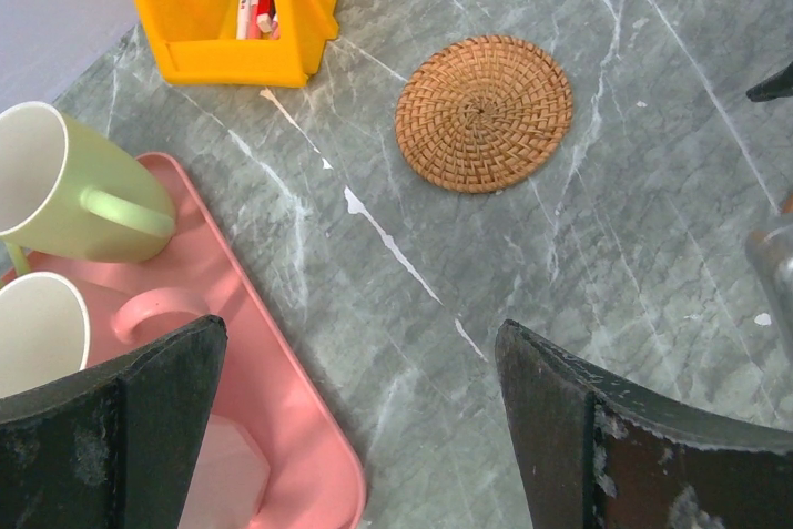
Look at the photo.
Operator: Is the yellow bin near (200, 54) neither left of the centre nor in the exact middle of the photo?
Robot: no
Operator: The yellow bin near (200, 54) never gets reached by a sideways scan starting at the image centre if the scan goes which way, right or left?
Robot: right
